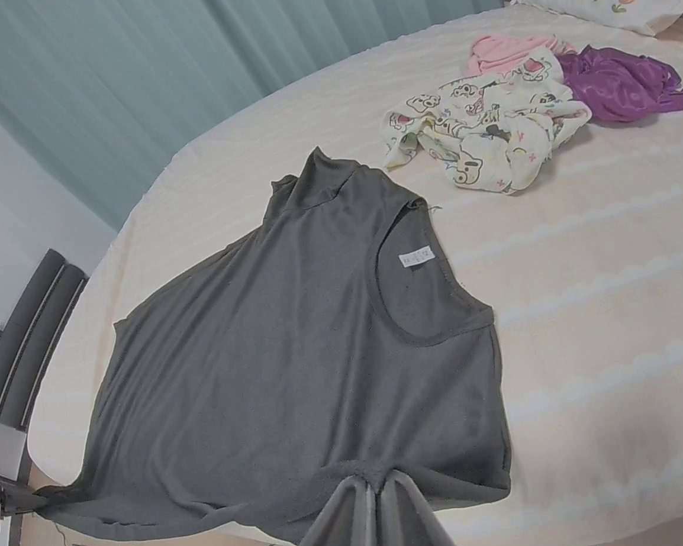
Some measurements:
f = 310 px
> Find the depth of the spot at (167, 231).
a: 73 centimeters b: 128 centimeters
a
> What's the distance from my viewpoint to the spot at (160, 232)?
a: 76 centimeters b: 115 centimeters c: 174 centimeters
a
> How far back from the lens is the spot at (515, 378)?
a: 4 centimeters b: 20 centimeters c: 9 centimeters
b
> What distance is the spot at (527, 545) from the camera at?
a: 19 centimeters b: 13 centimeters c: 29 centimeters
b
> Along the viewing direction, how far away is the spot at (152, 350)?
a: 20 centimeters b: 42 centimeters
b
